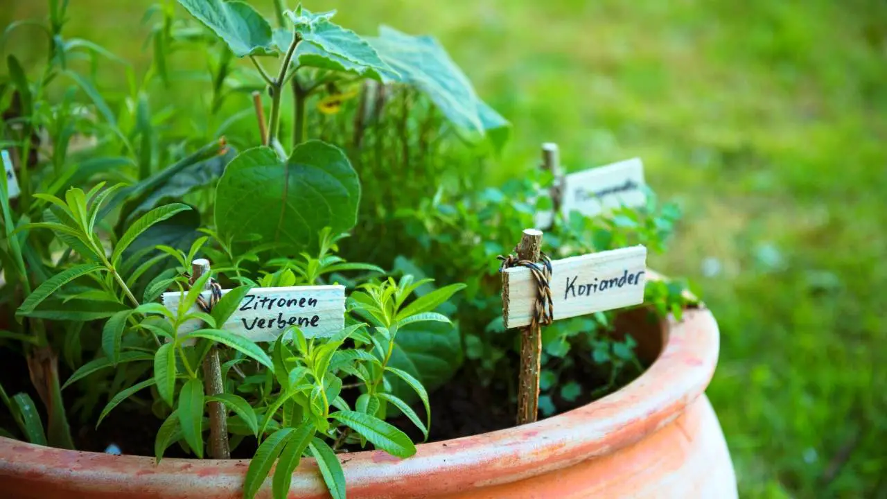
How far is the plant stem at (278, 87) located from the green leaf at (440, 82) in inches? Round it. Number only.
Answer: 6
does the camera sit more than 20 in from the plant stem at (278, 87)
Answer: Yes.
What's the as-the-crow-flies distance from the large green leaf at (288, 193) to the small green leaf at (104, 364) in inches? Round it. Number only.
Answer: 6
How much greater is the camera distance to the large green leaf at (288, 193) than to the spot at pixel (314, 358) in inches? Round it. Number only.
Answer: 4
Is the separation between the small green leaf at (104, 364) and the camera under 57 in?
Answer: Yes.
